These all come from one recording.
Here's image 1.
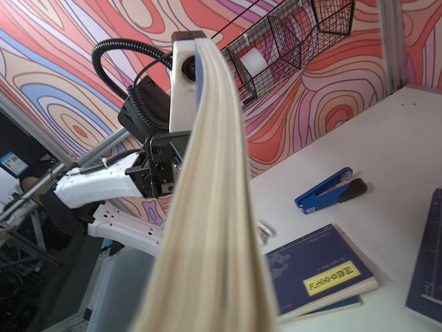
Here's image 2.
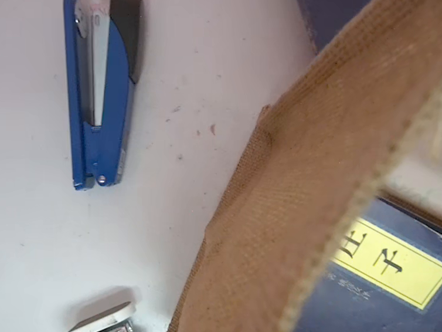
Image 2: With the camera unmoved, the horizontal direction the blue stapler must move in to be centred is right.
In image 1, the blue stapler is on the right.
